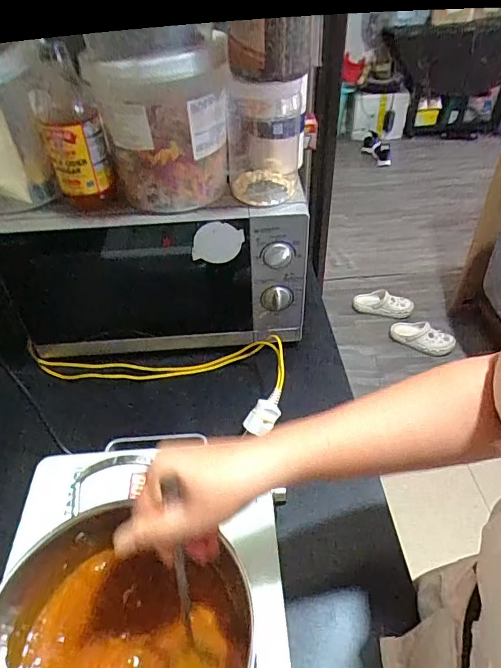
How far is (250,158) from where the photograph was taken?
2.113ft

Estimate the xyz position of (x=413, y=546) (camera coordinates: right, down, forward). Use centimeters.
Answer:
(18.9, 24.7, 53.3)

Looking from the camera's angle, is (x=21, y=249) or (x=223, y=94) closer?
(x=223, y=94)

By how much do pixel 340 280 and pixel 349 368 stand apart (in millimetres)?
548

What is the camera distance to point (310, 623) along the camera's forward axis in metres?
0.482

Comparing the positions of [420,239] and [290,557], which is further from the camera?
[420,239]

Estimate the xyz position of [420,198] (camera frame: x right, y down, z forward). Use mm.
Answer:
(960, -765, 2596)

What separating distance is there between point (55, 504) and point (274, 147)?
1.746 ft

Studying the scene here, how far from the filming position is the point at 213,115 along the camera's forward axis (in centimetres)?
55.8

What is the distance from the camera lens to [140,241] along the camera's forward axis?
629 mm

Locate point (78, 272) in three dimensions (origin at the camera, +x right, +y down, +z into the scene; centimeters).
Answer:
(-24.6, -8.8, 66.0)

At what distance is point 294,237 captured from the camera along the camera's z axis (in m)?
0.622

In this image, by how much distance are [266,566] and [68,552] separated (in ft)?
0.655

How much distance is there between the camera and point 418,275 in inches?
82.87

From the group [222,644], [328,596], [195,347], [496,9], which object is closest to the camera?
[222,644]

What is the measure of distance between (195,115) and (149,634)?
54.3 centimetres

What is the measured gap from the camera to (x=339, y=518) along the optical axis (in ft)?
1.803

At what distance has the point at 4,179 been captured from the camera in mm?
600

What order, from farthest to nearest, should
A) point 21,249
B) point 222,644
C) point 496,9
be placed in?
point 496,9 → point 21,249 → point 222,644

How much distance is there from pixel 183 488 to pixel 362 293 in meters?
1.811

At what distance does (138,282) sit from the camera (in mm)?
684

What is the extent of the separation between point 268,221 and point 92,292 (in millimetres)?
284

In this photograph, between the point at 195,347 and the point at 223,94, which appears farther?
the point at 195,347
